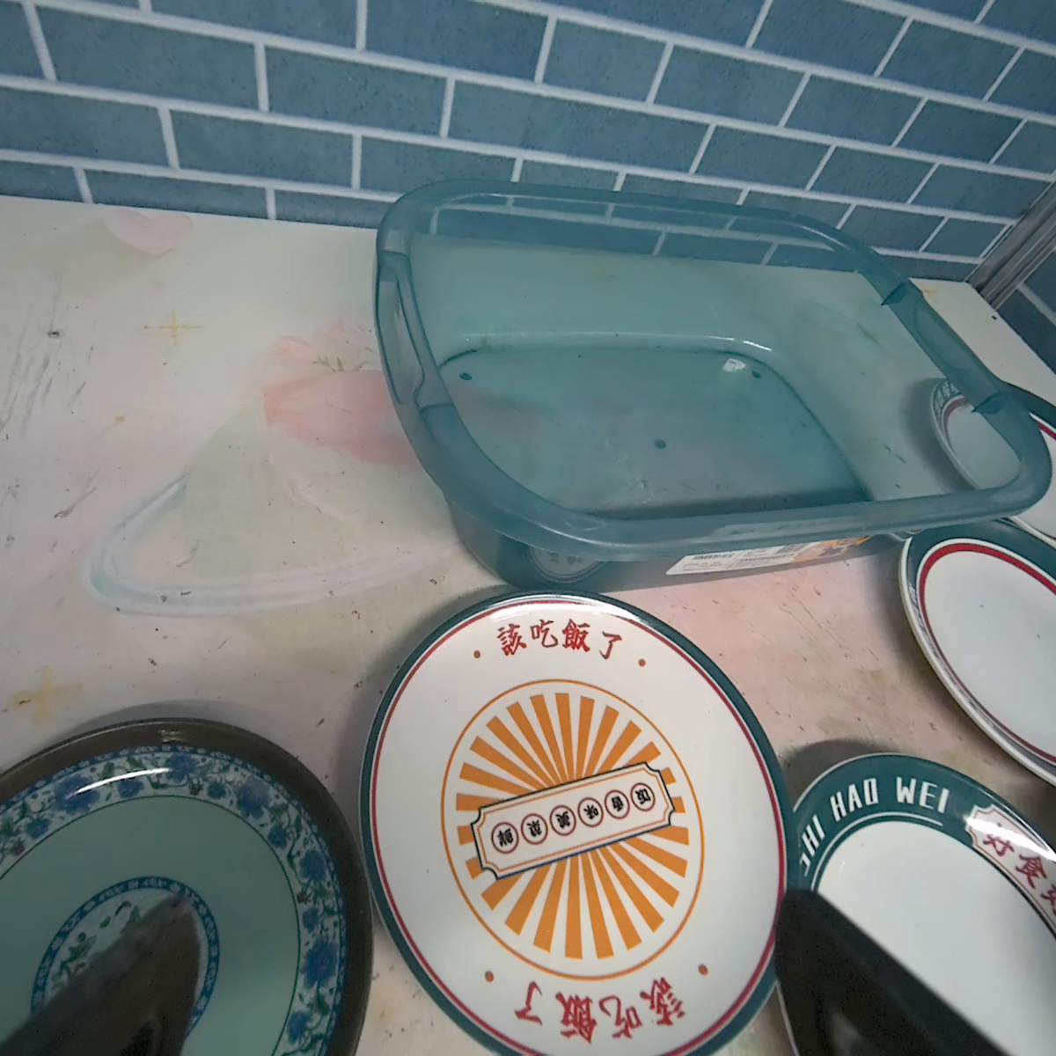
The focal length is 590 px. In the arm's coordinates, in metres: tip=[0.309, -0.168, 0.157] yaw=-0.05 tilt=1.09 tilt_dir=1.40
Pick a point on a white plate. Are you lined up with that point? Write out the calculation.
White plate: pixel (574, 804)
Spot straight below the gripper: (388, 960)
Gap right in the image ≈ 0.074 m
Gap up in the image ≈ 0.054 m
Image right, in the arm's axes = (cos(yaw), sin(yaw)) = (cos(-0.05), sin(-0.05)) = (0.999, -0.050)
Image up, in the arm's axes = (-sin(yaw), cos(yaw)) = (0.050, 0.999)
Move = gap right × image right + gap up × image up = 0.074 × (0.999, -0.050) + 0.054 × (0.050, 0.999) = (0.077, 0.050) m
Target = tip + move = (0.309, -0.168) + (0.077, 0.050) = (0.386, -0.118) m
Length of the move = √(0.077² + 0.050²) = 0.092 m
Lined up (within 0.02 m)? 0.092 ≥ 0.02, so no
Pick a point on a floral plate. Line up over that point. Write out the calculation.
Floral plate: pixel (164, 808)
Spot straight below the gripper: (388, 960)
Gap right in the image ≈ -0.089 m
Gap up in the image ≈ 0.045 m
Image right, in the arm's axes = (cos(yaw), sin(yaw)) = (cos(-0.05), sin(-0.05)) = (0.999, -0.050)
Image up, in the arm's axes = (-sin(yaw), cos(yaw)) = (0.050, 0.999)
Move = gap right × image right + gap up × image up = -0.089 × (0.999, -0.050) + 0.045 × (0.050, 0.999) = (-0.087, 0.049) m
Target = tip + move = (0.309, -0.168) + (-0.087, 0.049) = (0.222, -0.119) m
Length of the move = √((-0.087)² + 0.049²) = 0.100 m
Lined up before moving (within 0.02 m)? 0.100 ≥ 0.02, so no
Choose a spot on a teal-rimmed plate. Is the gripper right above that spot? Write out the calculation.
Teal-rimmed plate: pixel (920, 852)
Spot straight below the gripper: (388, 960)
Gap right in the image ≈ 0.244 m
Gap up in the image ≈ 0.042 m
Image right, in the arm's axes = (cos(yaw), sin(yaw)) = (cos(-0.05), sin(-0.05)) = (0.999, -0.050)
Image up, in the arm's axes = (-sin(yaw), cos(yaw)) = (0.050, 0.999)
Move = gap right × image right + gap up × image up = 0.244 × (0.999, -0.050) + 0.042 × (0.050, 0.999) = (0.246, 0.030) m
Target = tip + move = (0.309, -0.168) + (0.246, 0.030) = (0.555, -0.138) m
Length of the move = √(0.246² + 0.030²) = 0.248 m
Lined up (within 0.02 m)? 0.248 ≥ 0.02, so no
